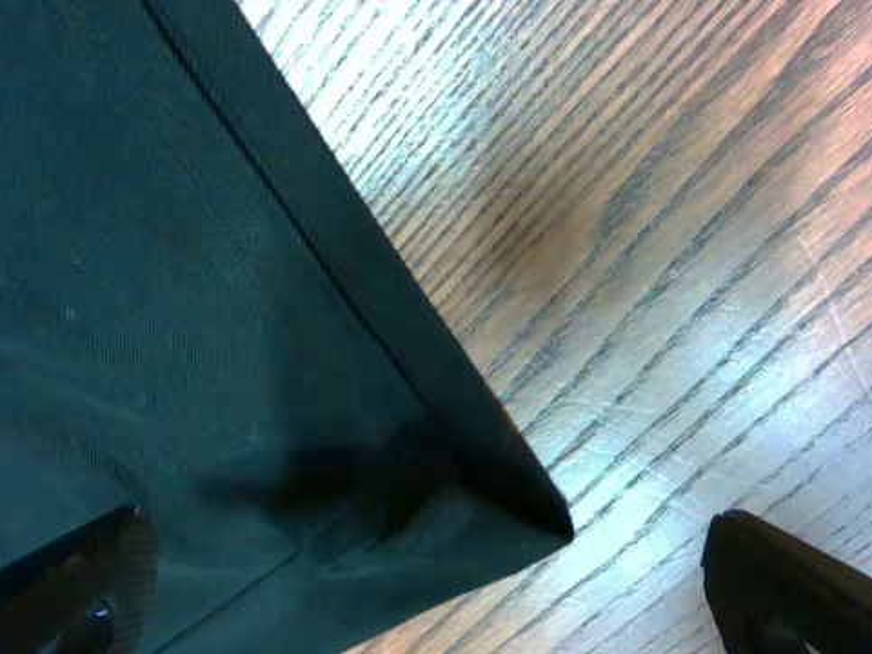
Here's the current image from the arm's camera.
The side offset from the fingertips to the dark fabric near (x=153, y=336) works out to 2.8 inches left.
Ignoring sideways offset, the dark fabric is ahead of the fingertips along the gripper's pointing direction by 2.5 inches.
